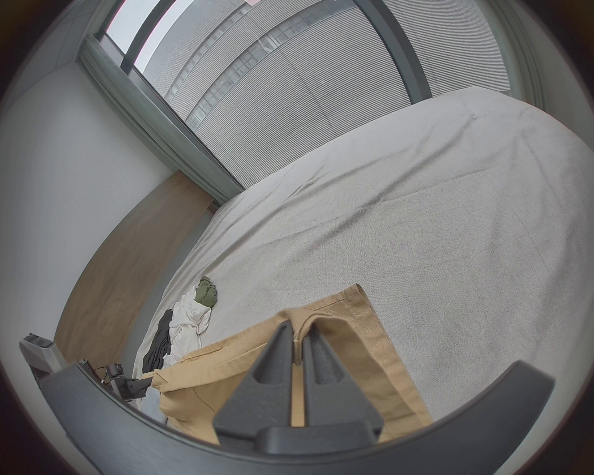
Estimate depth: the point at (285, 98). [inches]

29.3

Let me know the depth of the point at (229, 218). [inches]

33.4

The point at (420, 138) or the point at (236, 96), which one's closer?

point at (420, 138)

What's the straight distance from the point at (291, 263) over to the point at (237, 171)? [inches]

42.7

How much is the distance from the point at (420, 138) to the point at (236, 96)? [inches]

40.4

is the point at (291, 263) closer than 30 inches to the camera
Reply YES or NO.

YES

